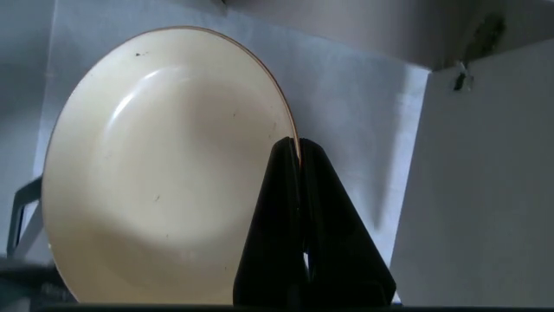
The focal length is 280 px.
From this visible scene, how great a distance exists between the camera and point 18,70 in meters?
0.664

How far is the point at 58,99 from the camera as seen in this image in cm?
75.7

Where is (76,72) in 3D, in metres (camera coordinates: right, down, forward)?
(-0.541, -0.228, 0.757)

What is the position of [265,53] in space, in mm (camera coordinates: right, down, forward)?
(-28, -253, 691)

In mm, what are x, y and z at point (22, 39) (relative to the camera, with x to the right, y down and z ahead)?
(-586, -270, 645)

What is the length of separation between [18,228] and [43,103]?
382mm

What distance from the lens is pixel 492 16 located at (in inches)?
13.60

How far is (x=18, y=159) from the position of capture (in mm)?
739

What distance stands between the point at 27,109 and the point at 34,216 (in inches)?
14.04

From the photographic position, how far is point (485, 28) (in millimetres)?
355

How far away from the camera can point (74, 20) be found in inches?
28.56

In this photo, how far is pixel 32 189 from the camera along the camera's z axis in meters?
0.521

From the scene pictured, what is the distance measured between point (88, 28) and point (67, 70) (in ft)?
0.421

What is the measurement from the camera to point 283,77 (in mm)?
701

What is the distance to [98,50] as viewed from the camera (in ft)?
2.406
